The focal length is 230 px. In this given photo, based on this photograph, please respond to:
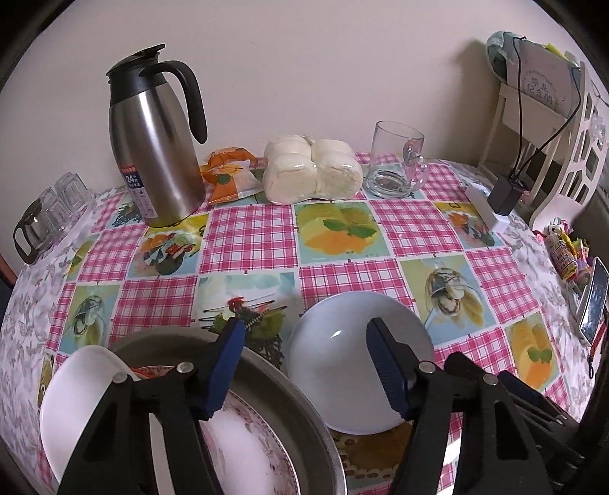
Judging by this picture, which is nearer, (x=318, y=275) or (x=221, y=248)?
(x=318, y=275)

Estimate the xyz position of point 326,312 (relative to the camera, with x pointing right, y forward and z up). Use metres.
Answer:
(0.018, 0.186, -0.041)

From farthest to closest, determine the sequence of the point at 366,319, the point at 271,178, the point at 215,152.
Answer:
the point at 215,152
the point at 271,178
the point at 366,319

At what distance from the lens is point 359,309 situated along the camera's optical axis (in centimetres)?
19.3

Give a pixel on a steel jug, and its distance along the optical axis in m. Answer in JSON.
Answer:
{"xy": [152, 152], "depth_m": 0.240}

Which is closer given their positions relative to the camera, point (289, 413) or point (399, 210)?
point (289, 413)

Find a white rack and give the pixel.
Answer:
(563, 152)

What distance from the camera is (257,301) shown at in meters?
0.245

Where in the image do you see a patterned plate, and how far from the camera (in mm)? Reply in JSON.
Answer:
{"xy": [247, 457], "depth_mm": 120}

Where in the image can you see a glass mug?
(396,160)

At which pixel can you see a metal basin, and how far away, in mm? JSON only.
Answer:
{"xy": [289, 400], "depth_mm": 130}

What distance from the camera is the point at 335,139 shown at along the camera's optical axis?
460 millimetres

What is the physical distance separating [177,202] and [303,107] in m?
0.308

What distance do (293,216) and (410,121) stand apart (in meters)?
0.390

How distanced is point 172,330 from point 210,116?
1.390 ft

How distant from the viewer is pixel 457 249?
0.289 metres

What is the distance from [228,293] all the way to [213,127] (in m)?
0.362

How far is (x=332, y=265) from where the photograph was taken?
273 mm

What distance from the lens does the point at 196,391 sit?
0.066m

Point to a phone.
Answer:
(594, 301)

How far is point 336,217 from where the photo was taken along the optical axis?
0.322 m

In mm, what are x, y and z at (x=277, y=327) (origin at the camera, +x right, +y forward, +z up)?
(-26, 227, -65)

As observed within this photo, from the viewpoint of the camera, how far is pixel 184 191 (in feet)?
1.022
